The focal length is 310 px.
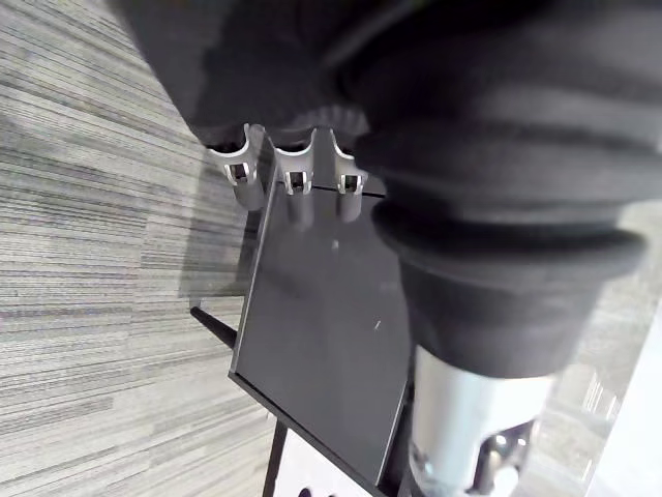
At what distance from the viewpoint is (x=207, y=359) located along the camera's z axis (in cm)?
84.3

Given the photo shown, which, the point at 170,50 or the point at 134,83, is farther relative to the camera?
the point at 134,83

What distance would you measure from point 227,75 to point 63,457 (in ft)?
2.934

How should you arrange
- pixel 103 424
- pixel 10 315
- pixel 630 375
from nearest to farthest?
1. pixel 630 375
2. pixel 10 315
3. pixel 103 424

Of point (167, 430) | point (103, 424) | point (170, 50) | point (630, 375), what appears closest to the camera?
point (170, 50)

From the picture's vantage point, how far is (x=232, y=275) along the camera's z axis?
835 millimetres

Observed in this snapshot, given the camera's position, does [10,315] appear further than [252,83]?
Yes

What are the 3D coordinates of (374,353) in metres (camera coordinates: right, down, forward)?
(0.045, 0.122, 0.405)

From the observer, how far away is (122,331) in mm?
659

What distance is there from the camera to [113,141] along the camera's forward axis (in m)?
0.563

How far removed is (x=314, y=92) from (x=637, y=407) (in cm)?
35.6

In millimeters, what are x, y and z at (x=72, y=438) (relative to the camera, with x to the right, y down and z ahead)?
(-546, 366, 633)

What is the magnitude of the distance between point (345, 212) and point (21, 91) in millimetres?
601

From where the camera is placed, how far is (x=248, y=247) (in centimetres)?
85.5

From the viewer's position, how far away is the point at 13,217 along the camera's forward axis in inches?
19.20

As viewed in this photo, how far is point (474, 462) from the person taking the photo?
0.213 ft

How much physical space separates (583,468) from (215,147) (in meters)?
0.376

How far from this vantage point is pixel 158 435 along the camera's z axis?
785mm

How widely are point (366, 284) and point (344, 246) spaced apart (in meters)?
0.064

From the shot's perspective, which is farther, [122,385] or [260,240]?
[122,385]

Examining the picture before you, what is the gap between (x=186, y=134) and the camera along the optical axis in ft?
2.150

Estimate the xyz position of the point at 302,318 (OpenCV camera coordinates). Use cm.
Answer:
(-5.9, 9.3, 48.7)

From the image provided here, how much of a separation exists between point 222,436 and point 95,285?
24.39 inches
